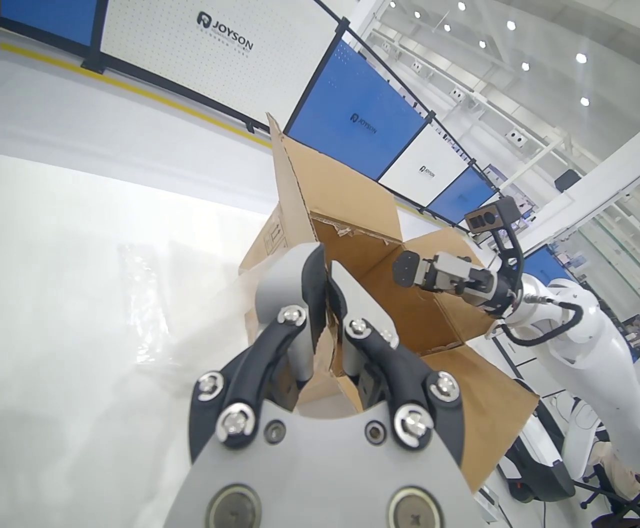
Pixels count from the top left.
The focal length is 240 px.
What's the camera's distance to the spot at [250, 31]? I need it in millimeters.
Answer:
Roughly 1602 millimeters.
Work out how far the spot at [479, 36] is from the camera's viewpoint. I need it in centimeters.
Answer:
Depth: 550.1 centimeters.
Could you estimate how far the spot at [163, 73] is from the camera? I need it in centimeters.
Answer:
I'd say 162.7 centimeters.
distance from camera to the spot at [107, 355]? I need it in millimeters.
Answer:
I'd estimate 246 millimeters.
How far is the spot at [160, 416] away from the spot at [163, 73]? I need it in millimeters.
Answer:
It's about 2306 millimeters.
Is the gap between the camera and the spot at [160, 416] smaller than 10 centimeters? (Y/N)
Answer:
N
